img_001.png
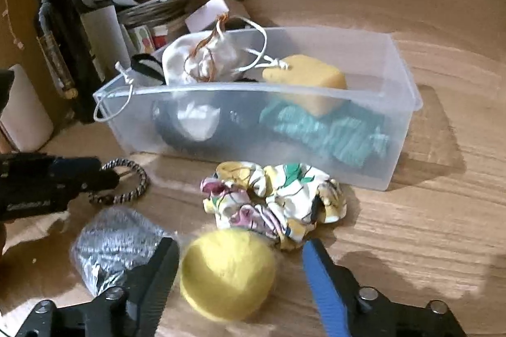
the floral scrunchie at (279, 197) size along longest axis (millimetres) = 89
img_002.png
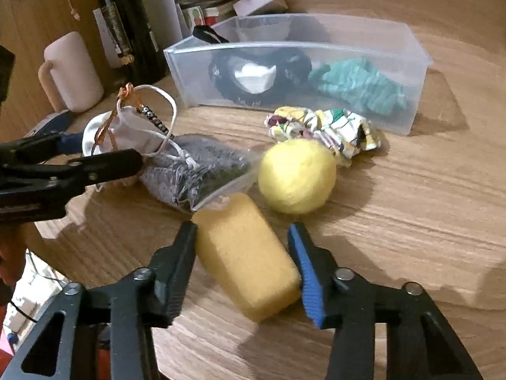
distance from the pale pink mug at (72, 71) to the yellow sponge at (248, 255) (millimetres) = 427
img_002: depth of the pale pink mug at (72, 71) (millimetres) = 320
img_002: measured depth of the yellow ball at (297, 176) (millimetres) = 126
